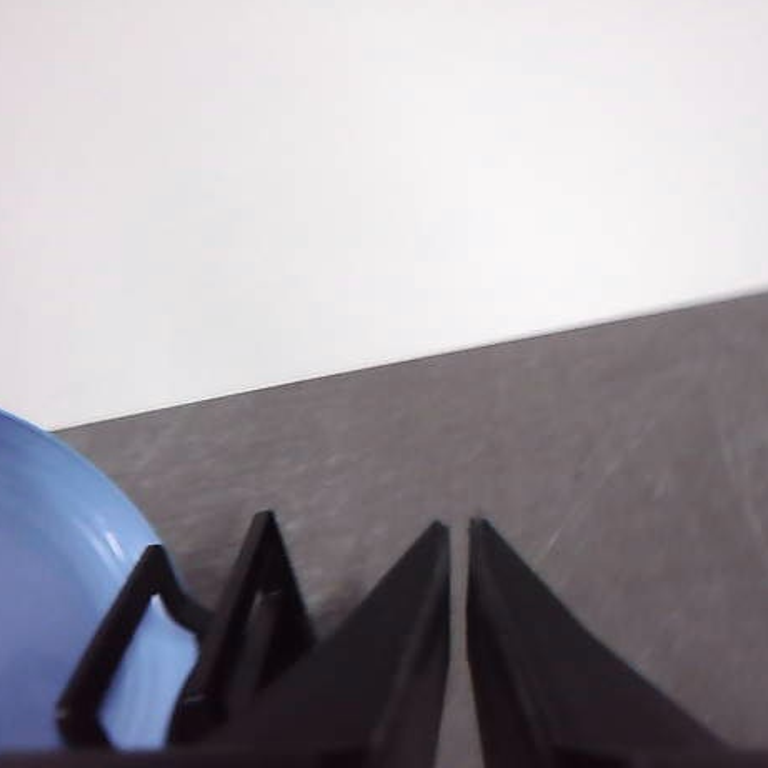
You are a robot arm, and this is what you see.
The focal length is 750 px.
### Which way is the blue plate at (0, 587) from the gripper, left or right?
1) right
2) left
2

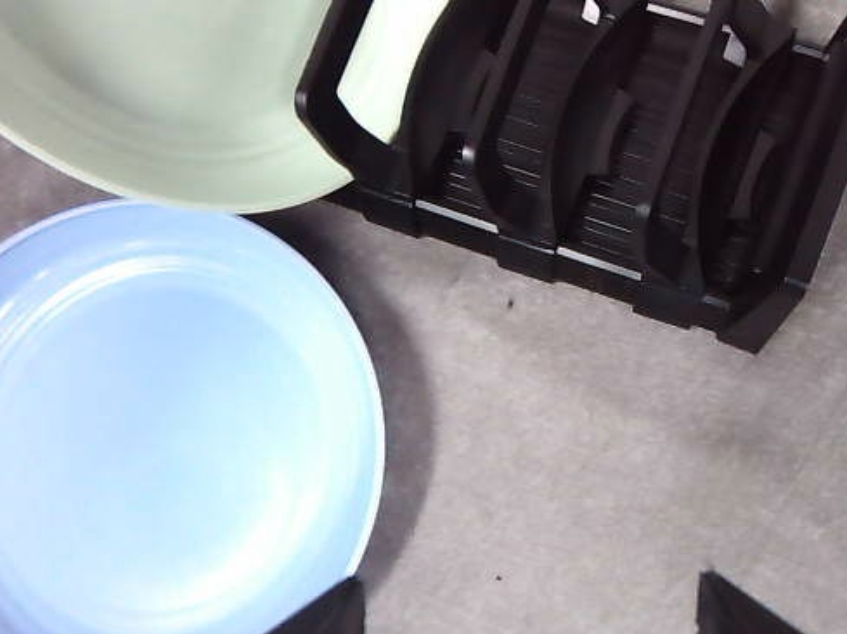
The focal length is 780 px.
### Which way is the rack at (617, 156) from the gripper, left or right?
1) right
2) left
1

